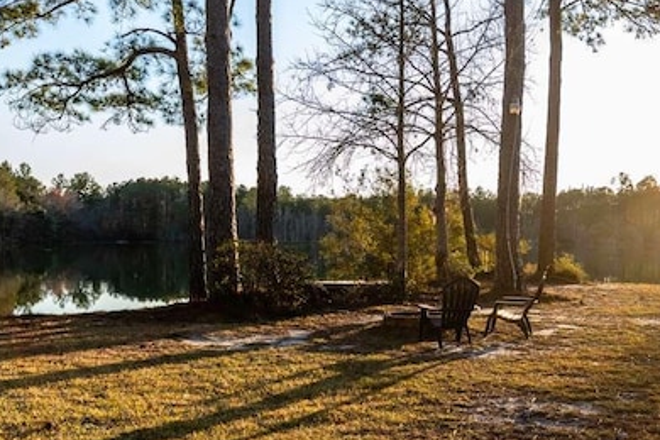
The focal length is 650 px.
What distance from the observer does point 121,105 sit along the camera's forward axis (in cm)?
1407

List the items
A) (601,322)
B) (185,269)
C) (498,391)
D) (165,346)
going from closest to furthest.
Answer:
(498,391) → (165,346) → (601,322) → (185,269)

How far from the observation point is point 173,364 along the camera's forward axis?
6.70 m

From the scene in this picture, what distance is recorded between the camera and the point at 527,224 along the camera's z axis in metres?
76.2

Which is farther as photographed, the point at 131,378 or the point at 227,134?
the point at 227,134

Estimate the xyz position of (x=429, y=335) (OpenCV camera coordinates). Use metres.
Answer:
(1.30, 1.53, 8.41)

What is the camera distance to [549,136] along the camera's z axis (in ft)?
54.2

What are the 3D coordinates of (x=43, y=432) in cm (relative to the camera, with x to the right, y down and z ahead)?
(-186, 140, 443)

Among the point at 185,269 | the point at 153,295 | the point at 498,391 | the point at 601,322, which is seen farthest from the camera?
the point at 185,269

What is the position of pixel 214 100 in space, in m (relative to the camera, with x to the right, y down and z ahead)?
(-1.74, -1.81, 10.41)

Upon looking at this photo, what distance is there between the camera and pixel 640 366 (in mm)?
6392

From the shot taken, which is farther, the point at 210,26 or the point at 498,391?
the point at 210,26

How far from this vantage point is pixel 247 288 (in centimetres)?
1028

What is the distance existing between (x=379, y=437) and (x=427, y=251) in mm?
13890

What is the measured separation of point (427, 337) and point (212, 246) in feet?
12.9

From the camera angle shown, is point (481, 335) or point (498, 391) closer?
point (498, 391)

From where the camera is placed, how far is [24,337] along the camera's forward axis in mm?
8630

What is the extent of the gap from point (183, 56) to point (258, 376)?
28.2 feet

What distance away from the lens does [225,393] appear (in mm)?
5494

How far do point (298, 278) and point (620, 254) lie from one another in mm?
55876

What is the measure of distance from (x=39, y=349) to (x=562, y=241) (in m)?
67.7

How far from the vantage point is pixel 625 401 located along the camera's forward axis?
198 inches

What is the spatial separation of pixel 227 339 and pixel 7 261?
48.9 metres
